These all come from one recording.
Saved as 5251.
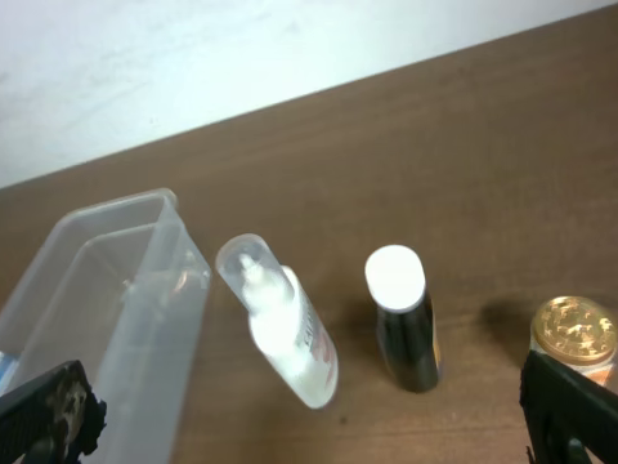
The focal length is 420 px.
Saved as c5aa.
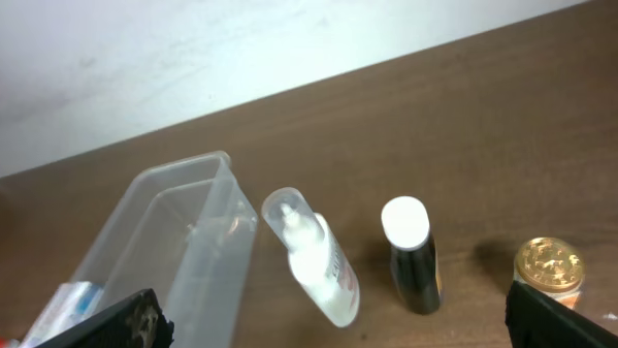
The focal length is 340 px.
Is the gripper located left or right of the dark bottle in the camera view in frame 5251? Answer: left
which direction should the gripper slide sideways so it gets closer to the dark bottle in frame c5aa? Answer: right
